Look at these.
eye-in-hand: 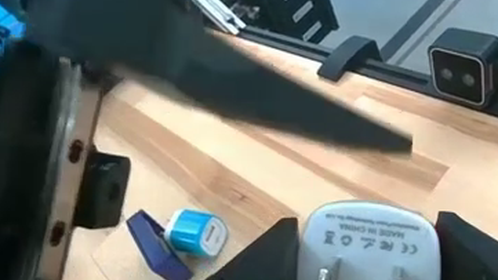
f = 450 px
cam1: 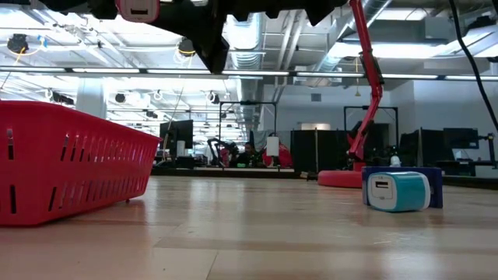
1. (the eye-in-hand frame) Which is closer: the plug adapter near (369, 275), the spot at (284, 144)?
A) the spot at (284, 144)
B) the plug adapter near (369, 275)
B
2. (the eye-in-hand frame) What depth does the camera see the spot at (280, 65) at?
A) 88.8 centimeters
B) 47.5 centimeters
B
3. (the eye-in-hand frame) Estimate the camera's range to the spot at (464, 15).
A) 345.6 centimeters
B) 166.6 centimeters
B
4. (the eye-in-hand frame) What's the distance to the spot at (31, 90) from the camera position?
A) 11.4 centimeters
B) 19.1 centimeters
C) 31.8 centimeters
A
